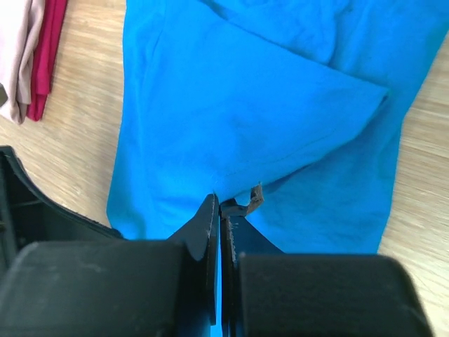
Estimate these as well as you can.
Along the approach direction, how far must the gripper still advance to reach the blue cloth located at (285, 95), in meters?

Along the gripper's pointing direction, the blue cloth located at (285, 95) lies ahead of the fingertips by 0.075 m.

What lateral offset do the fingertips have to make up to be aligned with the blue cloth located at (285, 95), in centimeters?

The TCP must translate sideways to align with the blue cloth located at (285, 95), by 4.3 cm to the right.

